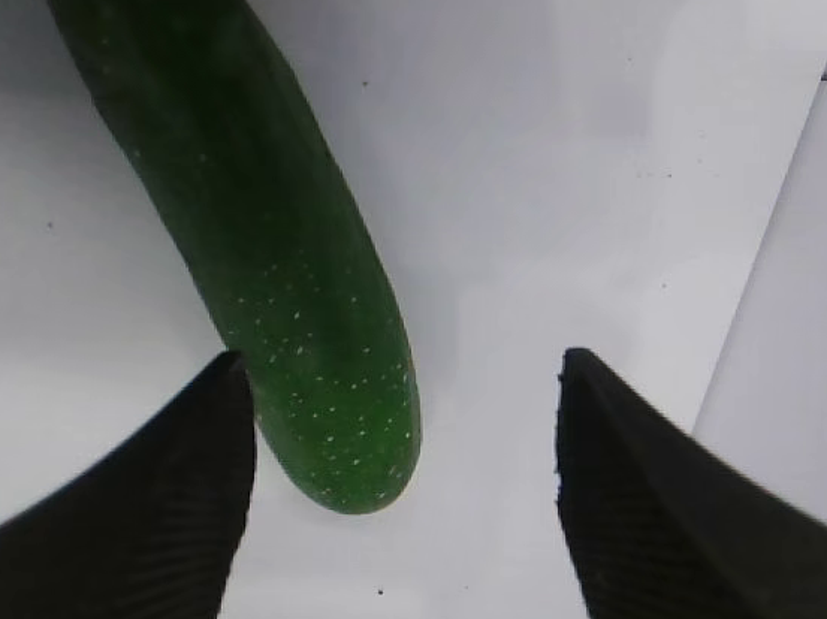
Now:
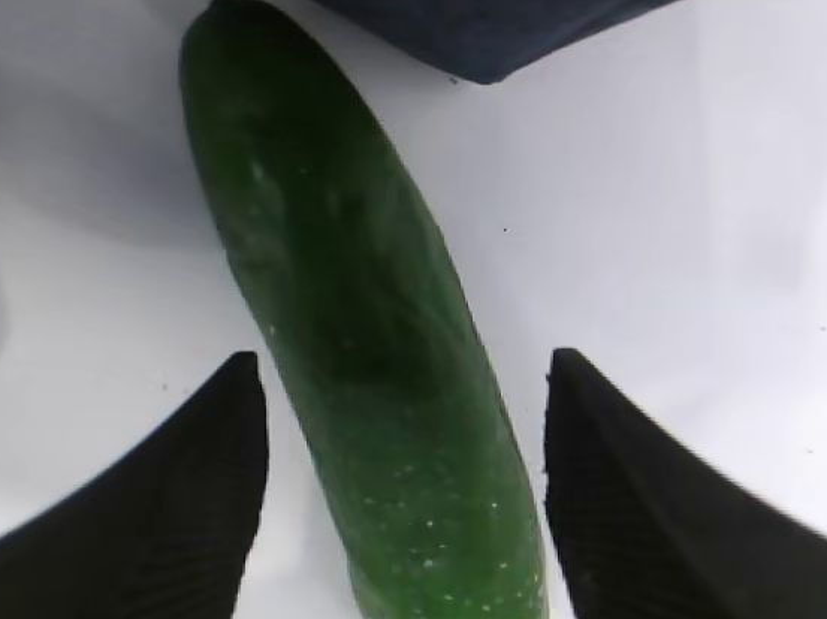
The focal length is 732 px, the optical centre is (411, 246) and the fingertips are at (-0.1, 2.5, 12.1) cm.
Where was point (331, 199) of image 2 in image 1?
[177, 29]
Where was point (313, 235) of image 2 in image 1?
[163, 62]
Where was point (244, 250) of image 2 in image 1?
[103, 83]
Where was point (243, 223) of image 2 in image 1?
[98, 55]
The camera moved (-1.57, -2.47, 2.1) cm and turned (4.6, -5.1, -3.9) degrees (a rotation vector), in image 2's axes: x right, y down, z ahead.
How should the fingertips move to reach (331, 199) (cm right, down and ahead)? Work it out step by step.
Same point in image 1: (177, 29)
Lens distortion: small
Corrected for the turn = (177, 29) rotated by (-4.6, 5.1, 3.9) degrees = (264, 83)
Shift in y = 83 - 199 = -116 px
Pixels from centre = 83 - 246 = -163 px
Depth = (focal length × move down - pixels from centre × move ahead) / shift = (732 × (-2.47) - (-163) × 2.1) / (-116) = (-1808.04 - (-342.3)) / (-116) = -1465.74 / (-116) = 12.6 cm
Right of the camera = (x - centre x) × depth / focal length = (331 - 411) × 12.6 / 732 = -1.4 cm
Down from the camera = (y - centre y) × depth / focal length = (199 - 246) × 12.6 / 732 = -0.8 cm
From the fingertips = (right, down, depth) - fingertips = (-1.4, -0.8, 12.6) - (-0.1, 2.5, 12.1) = (-1.3, -3.3, 0.5) cm
If I closed now, would that point be between the fingertips? no
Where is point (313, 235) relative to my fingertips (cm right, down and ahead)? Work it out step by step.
Same point in image 1: (163, 62)
Lens distortion: small
Corrected for the turn = (163, 62) rotated by (-4.6, 5.1, 3.9) degrees = (248, 114)
Shift in y = 114 - 235 = -121 px
Pixels from centre = 114 - 246 = -132 px
Depth = (focal length × move down - pixels from centre × move ahead) / shift = (732 × (-2.47) - (-132) × 2.1) / (-121) = (-1808.04 - (-277.2)) / (-121) = -1530.84 / (-121) = 12.7 cm
Right of the camera = (x - centre x) × depth / focal length = (313 - 411) × 12.7 / 732 = -1.7 cm
Down from the camera = (y - centre y) × depth / focal length = (235 - 246) × 12.7 / 732 = -0.2 cm
From the fingertips = (right, down, depth) - fingertips = (-1.7, -0.2, 12.7) - (-0.1, 2.5, 12.1) = (-1.6, -2.7, 0.6) cm
If I closed now, would that point be between the fingertips? no
